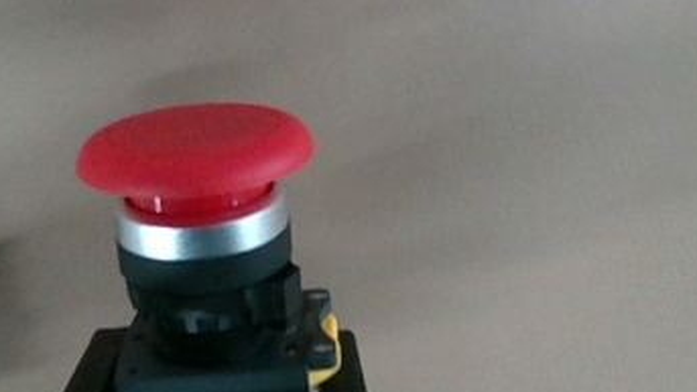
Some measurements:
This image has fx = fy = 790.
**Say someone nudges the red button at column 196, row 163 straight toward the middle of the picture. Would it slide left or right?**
right

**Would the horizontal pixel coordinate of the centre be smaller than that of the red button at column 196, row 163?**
no

